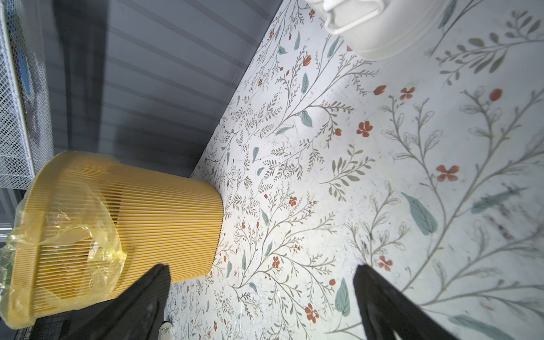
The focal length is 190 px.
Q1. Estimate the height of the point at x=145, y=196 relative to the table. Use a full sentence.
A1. Relative to the table, the height of the point at x=145, y=196 is 16.1 centimetres.

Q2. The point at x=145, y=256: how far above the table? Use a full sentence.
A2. Relative to the table, the height of the point at x=145, y=256 is 14.7 centimetres.

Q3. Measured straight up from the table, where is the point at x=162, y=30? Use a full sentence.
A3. The point at x=162, y=30 is 18.0 centimetres above the table.

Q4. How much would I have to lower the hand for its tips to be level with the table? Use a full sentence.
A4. The fingertips are 14.1 centimetres off the table.

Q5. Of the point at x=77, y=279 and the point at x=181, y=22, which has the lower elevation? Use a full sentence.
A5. The one that's lower is the point at x=181, y=22.

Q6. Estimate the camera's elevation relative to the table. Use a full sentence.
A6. The lens's height over the table is 20.2 centimetres.

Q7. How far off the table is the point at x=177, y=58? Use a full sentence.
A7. Measured up from the table, the point at x=177, y=58 is at 14.1 centimetres.

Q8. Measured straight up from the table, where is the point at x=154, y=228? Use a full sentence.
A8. Measured up from the table, the point at x=154, y=228 is at 14.1 centimetres.

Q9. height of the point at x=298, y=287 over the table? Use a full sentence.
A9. Measured up from the table, the point at x=298, y=287 is at 0.0 centimetres.

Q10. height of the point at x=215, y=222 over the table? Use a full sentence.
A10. Measured up from the table, the point at x=215, y=222 is at 1.8 centimetres.

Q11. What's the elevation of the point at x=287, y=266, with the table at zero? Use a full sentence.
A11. The point at x=287, y=266 is 0.0 centimetres above the table.

